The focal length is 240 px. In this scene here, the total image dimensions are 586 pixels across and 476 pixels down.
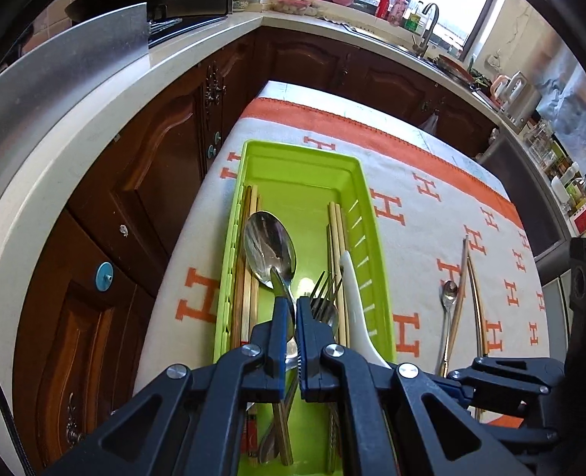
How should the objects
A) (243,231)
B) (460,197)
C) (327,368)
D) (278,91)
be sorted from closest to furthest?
(327,368), (243,231), (460,197), (278,91)

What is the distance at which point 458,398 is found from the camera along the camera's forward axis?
0.074 meters

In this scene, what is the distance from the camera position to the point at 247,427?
126mm

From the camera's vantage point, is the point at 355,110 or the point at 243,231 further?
the point at 355,110

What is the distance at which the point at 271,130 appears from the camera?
0.985 ft

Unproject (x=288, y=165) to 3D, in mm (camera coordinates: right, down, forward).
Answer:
(-4, -74, 235)

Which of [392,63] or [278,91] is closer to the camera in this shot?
[278,91]

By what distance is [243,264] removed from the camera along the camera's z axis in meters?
0.188

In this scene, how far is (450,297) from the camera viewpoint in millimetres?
216

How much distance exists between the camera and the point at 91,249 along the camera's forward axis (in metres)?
0.189

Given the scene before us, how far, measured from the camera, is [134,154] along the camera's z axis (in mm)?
241

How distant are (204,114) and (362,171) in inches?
15.65

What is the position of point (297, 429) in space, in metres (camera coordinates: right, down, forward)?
(0.004, 0.142, 0.134)

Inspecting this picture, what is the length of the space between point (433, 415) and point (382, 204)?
0.821 ft

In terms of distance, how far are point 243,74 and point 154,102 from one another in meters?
0.531

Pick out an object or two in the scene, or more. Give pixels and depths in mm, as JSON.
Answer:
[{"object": "green tray", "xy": [369, 230], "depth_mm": 195}]

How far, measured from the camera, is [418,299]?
21.5 centimetres

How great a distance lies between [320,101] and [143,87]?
31.1 centimetres
